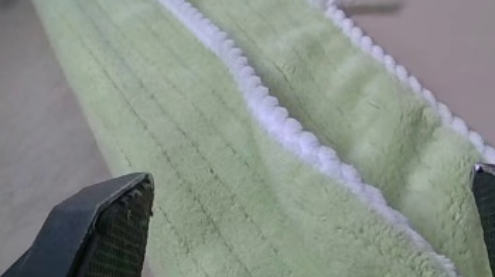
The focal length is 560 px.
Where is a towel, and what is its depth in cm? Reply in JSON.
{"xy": [317, 250], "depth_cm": 16.9}
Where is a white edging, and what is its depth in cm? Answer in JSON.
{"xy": [273, 119], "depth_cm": 20.7}
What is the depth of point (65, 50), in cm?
30.2
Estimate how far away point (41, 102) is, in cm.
28.1
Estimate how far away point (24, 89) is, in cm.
29.2
